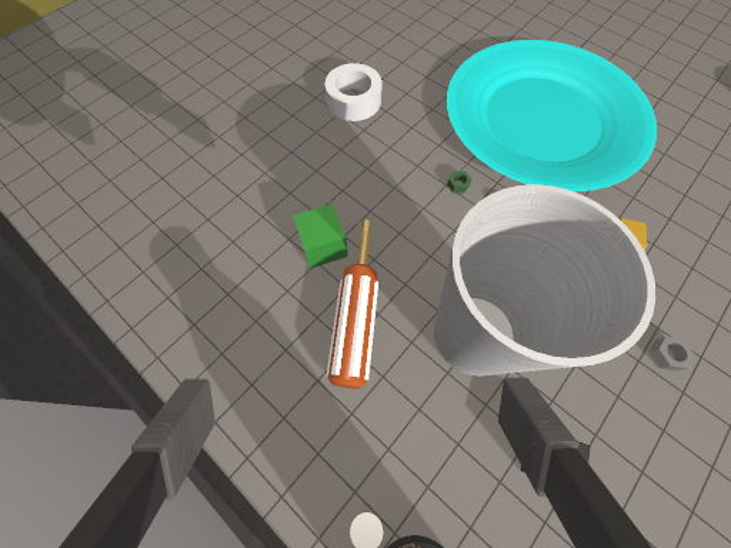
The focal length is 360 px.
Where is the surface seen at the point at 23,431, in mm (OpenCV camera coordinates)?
(-622, 287, 657)

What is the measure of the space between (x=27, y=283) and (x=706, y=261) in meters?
1.703

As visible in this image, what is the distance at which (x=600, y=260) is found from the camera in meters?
0.166

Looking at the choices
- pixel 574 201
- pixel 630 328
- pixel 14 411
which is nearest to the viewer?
pixel 630 328

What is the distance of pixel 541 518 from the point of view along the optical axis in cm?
20.6

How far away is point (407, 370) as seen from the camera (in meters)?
0.239

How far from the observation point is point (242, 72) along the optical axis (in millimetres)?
353

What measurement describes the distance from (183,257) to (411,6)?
0.358 metres

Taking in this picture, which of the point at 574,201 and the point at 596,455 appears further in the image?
the point at 596,455

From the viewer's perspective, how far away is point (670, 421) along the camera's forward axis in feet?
0.743

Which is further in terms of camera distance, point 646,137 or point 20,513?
point 20,513

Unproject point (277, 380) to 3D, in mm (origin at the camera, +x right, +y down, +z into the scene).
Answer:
(-58, 70, 237)

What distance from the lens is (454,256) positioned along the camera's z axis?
0.147 metres

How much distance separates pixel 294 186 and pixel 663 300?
289 millimetres

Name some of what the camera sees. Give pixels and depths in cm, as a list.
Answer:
- cup [541,284]: 20.6 cm
- nut [459,177]: 29.7 cm
- plate [551,114]: 32.4 cm
- cube [321,236]: 24.6 cm
- coin [366,531]: 20.2 cm
- screwdriver [354,320]: 22.7 cm

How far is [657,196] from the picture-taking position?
0.294 metres

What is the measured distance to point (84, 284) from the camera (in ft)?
0.865

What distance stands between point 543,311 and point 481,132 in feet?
0.568
